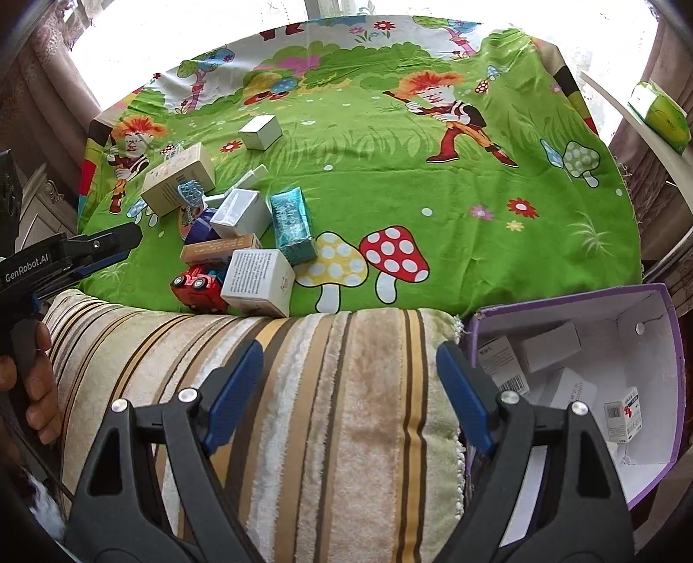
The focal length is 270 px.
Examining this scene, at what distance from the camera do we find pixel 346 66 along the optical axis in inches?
16.37

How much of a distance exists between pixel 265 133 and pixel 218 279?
0.730 ft

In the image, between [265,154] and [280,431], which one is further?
[265,154]

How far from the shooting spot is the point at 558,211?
0.717ft

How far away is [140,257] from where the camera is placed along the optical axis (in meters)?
0.264

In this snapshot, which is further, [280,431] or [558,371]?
[558,371]

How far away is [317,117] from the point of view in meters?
0.357

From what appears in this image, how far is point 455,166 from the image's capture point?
26.6 cm

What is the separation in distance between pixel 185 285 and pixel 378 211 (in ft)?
0.613

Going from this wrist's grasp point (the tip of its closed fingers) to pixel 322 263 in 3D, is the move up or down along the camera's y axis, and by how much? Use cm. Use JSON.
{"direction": "up", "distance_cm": 4.1}

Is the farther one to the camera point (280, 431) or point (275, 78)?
point (275, 78)

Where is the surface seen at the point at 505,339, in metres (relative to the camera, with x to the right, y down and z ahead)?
(0.156, 0.071, 0.231)

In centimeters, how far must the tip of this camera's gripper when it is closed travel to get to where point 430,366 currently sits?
4.6

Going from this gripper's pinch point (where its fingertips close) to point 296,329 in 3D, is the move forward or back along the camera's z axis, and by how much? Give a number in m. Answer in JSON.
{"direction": "forward", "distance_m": 0.021}

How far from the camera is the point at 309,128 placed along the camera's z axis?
34.1 centimetres

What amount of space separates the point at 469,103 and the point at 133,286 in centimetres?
54.1

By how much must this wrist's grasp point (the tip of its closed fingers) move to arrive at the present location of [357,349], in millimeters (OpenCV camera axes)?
(3, 5, 6)

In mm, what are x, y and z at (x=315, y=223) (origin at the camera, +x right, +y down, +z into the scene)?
(-34, -43, 249)

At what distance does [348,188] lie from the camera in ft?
0.877

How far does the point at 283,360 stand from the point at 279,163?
25.6 cm

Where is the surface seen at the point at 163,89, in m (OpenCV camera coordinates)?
(-0.460, -0.442, 0.419)

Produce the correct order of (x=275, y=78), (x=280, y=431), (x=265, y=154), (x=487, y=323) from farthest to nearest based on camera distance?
(x=275, y=78), (x=265, y=154), (x=487, y=323), (x=280, y=431)

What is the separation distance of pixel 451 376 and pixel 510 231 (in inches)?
7.06

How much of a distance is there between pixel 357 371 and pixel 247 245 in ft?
0.461

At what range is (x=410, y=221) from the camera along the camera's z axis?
0.237 metres

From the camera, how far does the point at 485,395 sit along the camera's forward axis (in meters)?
0.073

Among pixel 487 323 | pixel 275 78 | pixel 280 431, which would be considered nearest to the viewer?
pixel 280 431
